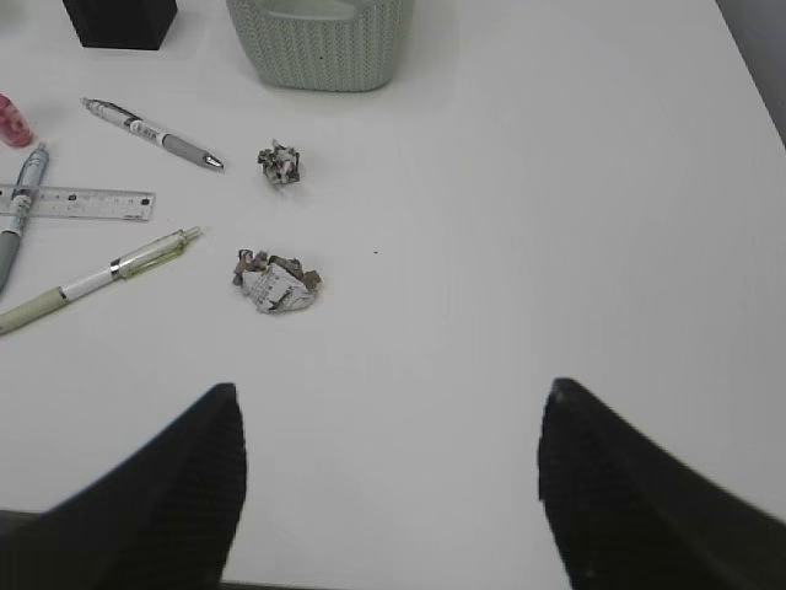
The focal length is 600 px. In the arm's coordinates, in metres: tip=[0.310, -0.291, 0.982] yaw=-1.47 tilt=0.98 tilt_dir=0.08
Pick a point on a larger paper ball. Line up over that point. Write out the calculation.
Larger paper ball: at (278, 280)
Going straight down, the gripper lands at: (372, 550)
Error right in the picture ≈ -0.060 m
Error up in the picture ≈ 0.157 m
Picture right, in the arm's axes = (cos(yaw), sin(yaw)) = (cos(-1.47), sin(-1.47)) = (0.101, -0.995)
Picture up, in the arm's axes = (-sin(yaw), cos(yaw)) = (0.995, 0.101)
Move = error right * picture right + error up * picture up = -0.060 * (0.101, -0.995) + 0.157 * (0.995, 0.101) = (0.150, 0.076) m
Target = tip + move = (0.310, -0.291) + (0.150, 0.076) = (0.460, -0.215) m
Length of the move = sqrt(0.150^2 + 0.076^2) = 0.168 m
Lined up to begin with (within 0.02 m)? 0.168 >= 0.02, so no
